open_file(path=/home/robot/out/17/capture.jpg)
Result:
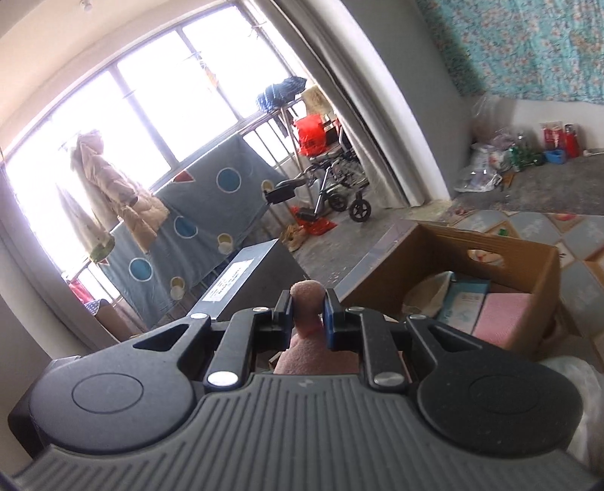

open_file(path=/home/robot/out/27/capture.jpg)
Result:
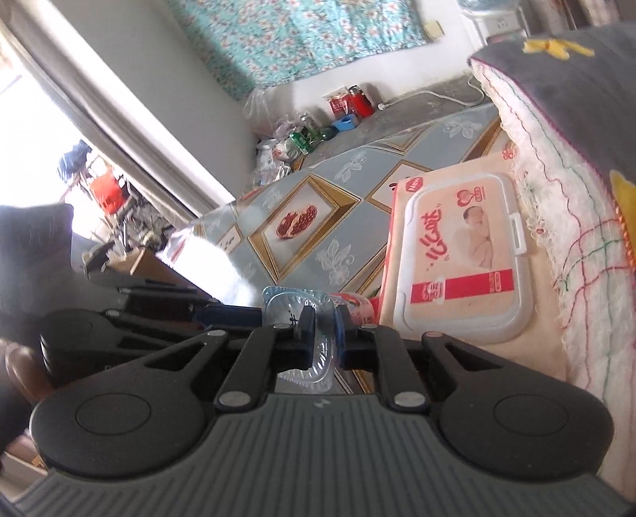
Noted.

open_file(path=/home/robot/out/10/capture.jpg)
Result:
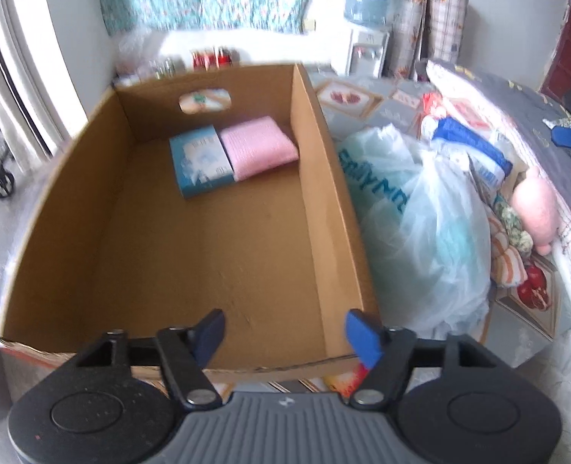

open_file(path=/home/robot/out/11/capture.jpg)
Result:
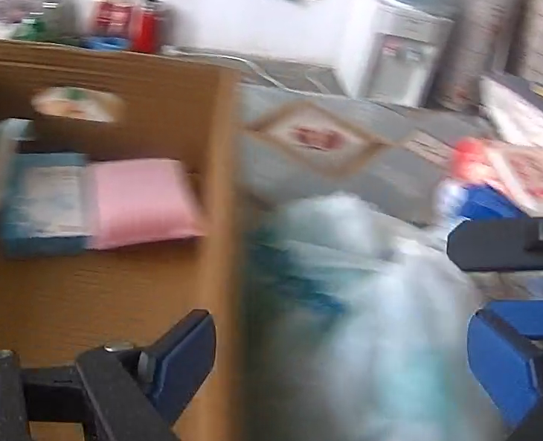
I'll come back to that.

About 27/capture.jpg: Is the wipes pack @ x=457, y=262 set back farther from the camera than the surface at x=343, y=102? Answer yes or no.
no

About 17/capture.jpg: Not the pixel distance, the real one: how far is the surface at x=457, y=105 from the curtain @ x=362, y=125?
The surface at x=457, y=105 and the curtain @ x=362, y=125 sit about 0.71 meters from each other.

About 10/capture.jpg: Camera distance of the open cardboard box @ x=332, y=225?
From the lens, the open cardboard box @ x=332, y=225 is about 0.21 meters away.

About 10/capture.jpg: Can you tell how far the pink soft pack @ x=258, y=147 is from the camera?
The estimated depth of the pink soft pack @ x=258, y=147 from the camera is 0.35 meters.

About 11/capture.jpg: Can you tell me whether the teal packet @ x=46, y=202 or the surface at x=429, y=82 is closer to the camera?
Checking the teal packet @ x=46, y=202 against the surface at x=429, y=82, the one with less depth is the teal packet @ x=46, y=202.

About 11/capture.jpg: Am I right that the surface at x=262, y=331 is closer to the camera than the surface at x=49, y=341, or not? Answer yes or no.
yes

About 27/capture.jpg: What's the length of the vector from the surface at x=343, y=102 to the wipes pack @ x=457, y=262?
The Euclidean distance from the surface at x=343, y=102 to the wipes pack @ x=457, y=262 measures 1.71 meters.

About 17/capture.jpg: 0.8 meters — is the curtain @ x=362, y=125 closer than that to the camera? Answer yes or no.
no

